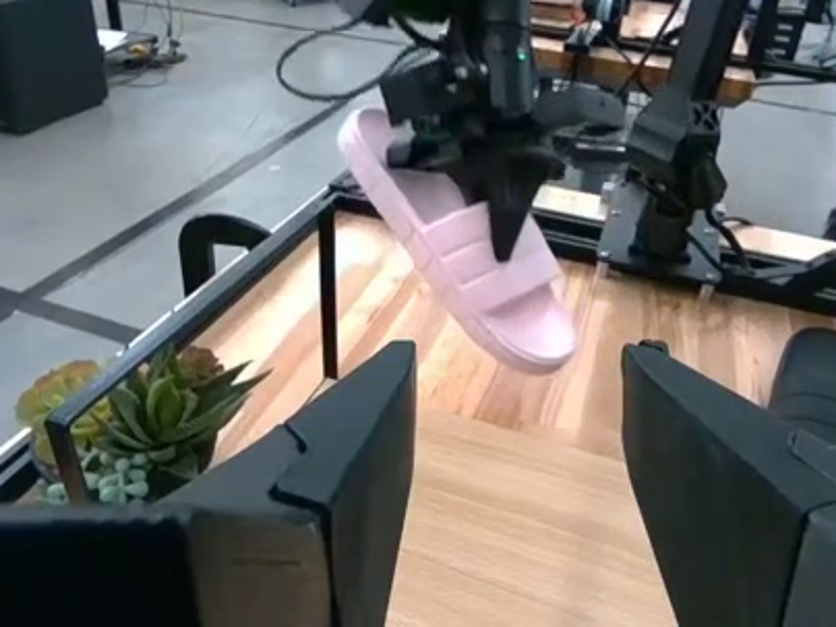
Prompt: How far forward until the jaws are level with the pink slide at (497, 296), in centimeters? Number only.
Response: 32.6

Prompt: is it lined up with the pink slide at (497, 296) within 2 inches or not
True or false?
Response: False

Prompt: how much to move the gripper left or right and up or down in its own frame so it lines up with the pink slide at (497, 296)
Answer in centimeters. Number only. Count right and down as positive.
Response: (0.9, 12.4)

